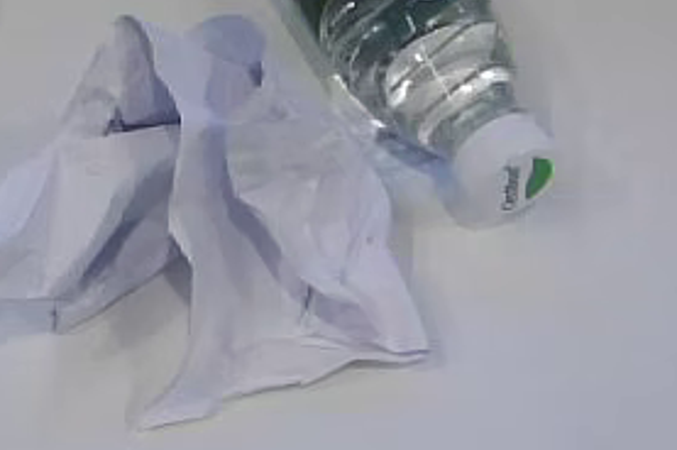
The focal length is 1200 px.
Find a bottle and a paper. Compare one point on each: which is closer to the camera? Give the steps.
Bottle: pixel (402, 20), depth ≈ 41.5 cm
Paper: pixel (189, 155), depth ≈ 35.8 cm
Depths: 35.8 < 41.5
Answer: paper
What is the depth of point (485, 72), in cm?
40.8
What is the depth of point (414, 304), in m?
0.40
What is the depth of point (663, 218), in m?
0.42
